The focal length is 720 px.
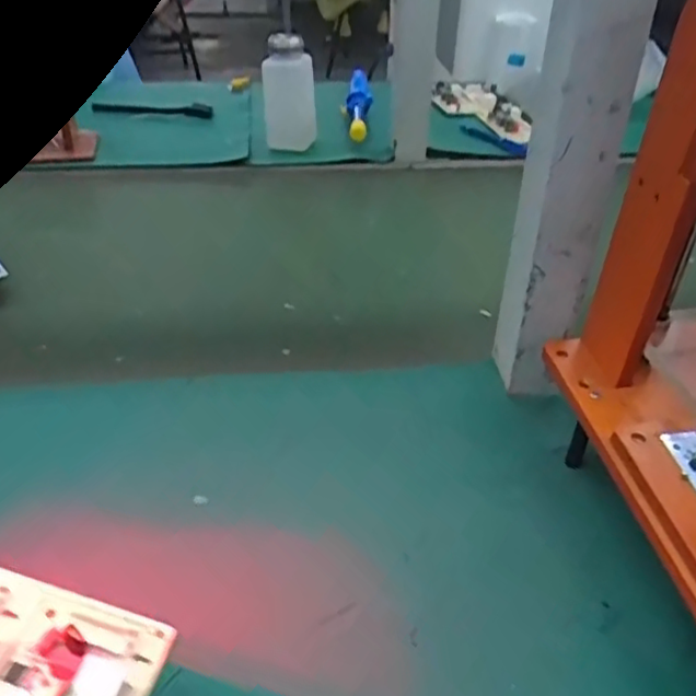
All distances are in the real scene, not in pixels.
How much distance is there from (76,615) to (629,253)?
13.42 inches

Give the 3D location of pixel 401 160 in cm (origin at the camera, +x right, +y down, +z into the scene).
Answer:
(6.6, -23.2, 88.5)

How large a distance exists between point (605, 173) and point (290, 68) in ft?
1.738

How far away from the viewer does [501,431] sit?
1.607 feet

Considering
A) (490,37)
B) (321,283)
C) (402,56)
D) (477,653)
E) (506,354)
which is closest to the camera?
(477,653)

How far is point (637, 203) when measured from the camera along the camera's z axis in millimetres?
396

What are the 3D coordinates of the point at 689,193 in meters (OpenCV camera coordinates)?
(0.170, -0.077, 0.355)

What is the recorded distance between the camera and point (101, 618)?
0.963 feet

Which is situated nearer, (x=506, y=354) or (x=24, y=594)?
(x=24, y=594)

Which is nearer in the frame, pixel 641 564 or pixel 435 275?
pixel 641 564

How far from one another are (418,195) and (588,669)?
1.779 feet

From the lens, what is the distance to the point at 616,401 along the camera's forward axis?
41.9cm

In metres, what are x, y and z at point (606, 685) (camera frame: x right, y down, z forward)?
(0.130, 0.169, 0.358)

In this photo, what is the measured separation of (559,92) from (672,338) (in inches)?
6.83

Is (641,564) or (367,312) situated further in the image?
(367,312)

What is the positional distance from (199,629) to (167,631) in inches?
4.05

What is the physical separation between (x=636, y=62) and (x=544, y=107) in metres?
0.056

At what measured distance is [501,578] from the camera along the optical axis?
0.410m

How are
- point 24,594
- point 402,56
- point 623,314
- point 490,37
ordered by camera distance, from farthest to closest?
point 490,37 → point 402,56 → point 623,314 → point 24,594

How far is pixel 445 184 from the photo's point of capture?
83.4cm

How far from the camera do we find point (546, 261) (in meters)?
0.450

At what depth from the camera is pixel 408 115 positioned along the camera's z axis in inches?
33.24

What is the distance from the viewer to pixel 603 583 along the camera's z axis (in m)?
0.392
